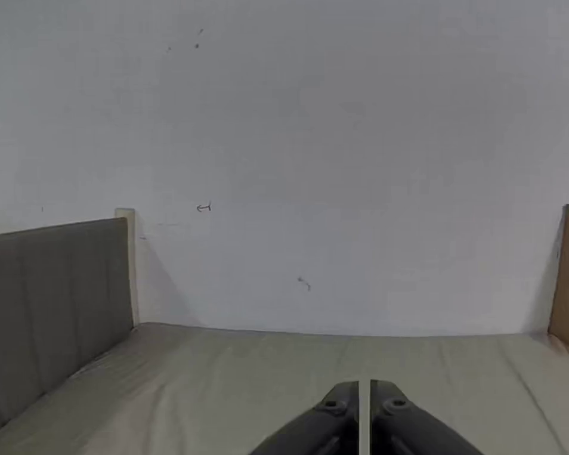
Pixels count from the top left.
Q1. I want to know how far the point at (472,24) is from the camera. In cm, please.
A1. Approx. 92.0 cm.

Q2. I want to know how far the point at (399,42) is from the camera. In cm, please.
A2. Approx. 96.7 cm.

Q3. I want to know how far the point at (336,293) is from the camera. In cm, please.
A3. Approx. 105.8 cm.

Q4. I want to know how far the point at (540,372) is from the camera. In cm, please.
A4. Approx. 68.6 cm.

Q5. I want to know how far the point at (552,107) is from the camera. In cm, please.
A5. Approx. 90.3 cm.

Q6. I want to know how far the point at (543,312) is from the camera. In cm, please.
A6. Approx. 97.3 cm.

